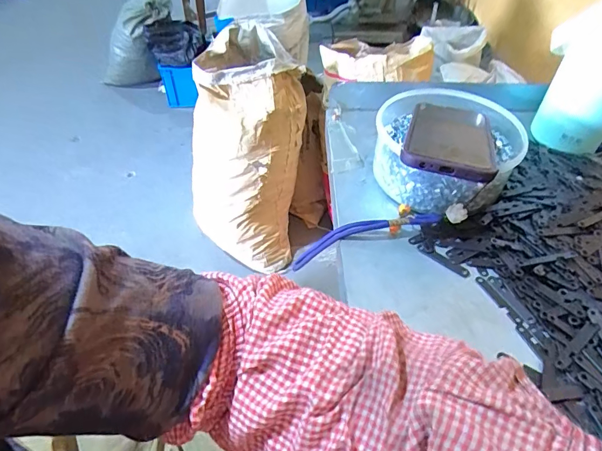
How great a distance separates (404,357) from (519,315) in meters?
0.160

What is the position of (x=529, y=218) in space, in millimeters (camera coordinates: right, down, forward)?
(227, -7, 420)

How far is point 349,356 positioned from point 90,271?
15.2 centimetres

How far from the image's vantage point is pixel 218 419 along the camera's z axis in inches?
10.87

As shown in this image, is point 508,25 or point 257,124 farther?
point 508,25

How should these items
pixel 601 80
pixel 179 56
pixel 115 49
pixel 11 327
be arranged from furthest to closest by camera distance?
pixel 179 56, pixel 115 49, pixel 601 80, pixel 11 327

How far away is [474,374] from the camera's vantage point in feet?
0.739

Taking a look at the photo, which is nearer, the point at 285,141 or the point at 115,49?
the point at 285,141

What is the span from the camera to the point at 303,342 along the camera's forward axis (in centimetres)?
25.9

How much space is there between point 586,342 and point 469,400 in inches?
7.02

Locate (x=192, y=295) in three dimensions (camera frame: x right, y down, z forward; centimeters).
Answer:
(-6.6, 4.2, 25.7)

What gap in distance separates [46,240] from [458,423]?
0.743ft

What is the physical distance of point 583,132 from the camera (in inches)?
19.40

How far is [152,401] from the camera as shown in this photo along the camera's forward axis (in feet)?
0.771

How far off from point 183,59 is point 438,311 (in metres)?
2.234

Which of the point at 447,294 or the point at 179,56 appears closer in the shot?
the point at 447,294

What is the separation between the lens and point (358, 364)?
246 millimetres

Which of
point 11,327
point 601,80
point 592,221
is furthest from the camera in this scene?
point 601,80

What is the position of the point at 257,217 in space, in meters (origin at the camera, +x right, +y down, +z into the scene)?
(-0.138, -0.025, 1.341)

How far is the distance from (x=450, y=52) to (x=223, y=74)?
1.385 metres

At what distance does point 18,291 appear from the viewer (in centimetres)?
19.1

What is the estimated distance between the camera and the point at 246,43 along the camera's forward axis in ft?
5.112

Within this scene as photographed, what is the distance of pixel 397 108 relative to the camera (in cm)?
48.2
